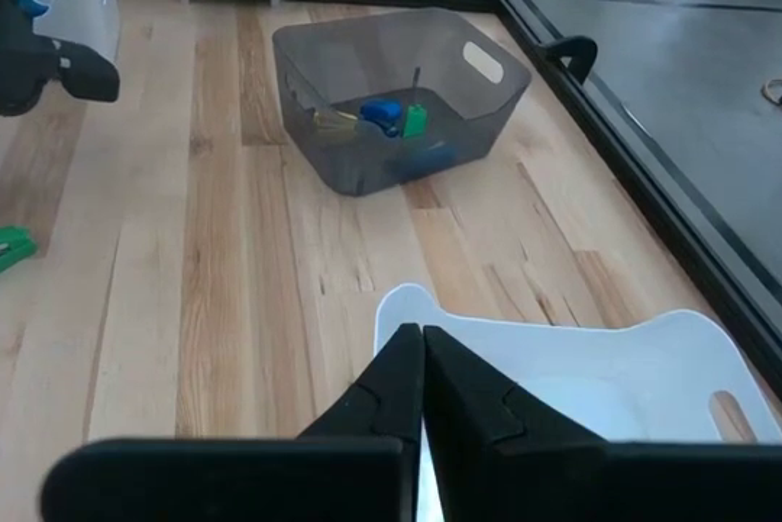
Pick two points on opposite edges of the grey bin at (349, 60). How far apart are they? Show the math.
Physical size ≈ 21.5 cm
Opposite edges: (283, 116), (527, 84)
Size in the image = √((527 − 283)² + (116 − 84)²) = 246 px
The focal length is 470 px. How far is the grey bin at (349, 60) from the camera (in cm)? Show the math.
Distance = focal length × physical size / size in the image = 470 × 21.5 / 246 = 41.1 cm
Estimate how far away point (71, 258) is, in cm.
31.6
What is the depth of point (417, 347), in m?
0.09
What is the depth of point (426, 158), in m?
0.40
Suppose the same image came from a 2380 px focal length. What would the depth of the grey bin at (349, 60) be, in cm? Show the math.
Distance = focal length × physical size / size in the image = 2380 × 21.5 / 246 = 208.0 cm
